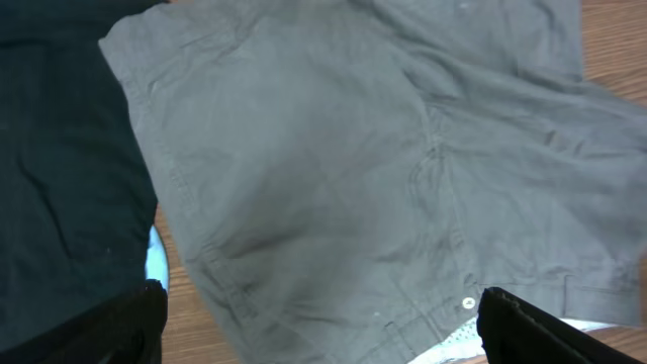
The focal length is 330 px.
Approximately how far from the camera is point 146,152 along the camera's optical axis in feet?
1.264

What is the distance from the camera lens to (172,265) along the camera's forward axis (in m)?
0.390

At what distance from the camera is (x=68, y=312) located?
35.5 centimetres

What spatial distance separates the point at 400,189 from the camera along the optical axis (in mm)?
390

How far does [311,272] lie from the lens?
15.35 inches

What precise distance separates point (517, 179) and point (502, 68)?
5.27 inches

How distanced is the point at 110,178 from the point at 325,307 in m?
0.291

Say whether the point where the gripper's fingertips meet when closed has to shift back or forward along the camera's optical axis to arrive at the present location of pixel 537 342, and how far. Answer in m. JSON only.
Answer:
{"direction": "back", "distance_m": 0.025}

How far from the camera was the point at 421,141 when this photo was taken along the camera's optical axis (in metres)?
0.390

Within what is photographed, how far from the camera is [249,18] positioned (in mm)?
391

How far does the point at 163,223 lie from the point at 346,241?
0.219 metres

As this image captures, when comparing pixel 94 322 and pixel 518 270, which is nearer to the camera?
pixel 94 322

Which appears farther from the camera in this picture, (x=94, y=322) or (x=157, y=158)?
(x=157, y=158)

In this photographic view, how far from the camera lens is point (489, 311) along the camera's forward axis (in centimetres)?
9.0

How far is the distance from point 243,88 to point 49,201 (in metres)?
0.251

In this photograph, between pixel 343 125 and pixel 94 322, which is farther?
pixel 343 125

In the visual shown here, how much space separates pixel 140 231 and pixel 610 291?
55.9 cm

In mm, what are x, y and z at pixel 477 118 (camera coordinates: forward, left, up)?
(390, -182, 76)

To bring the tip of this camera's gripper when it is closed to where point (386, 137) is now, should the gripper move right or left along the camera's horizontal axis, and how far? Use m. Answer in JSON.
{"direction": "right", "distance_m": 0.074}

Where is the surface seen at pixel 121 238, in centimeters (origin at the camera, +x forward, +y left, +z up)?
(36.9, 23.0, -6.2)

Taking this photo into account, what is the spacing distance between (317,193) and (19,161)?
1.105 feet

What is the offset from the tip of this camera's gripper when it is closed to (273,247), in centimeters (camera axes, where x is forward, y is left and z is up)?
(29.5, 6.0, -4.2)

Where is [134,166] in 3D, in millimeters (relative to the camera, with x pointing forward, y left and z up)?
(382, 223, 20)

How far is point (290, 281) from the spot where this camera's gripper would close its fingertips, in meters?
0.309

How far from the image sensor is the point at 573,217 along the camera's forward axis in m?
0.389
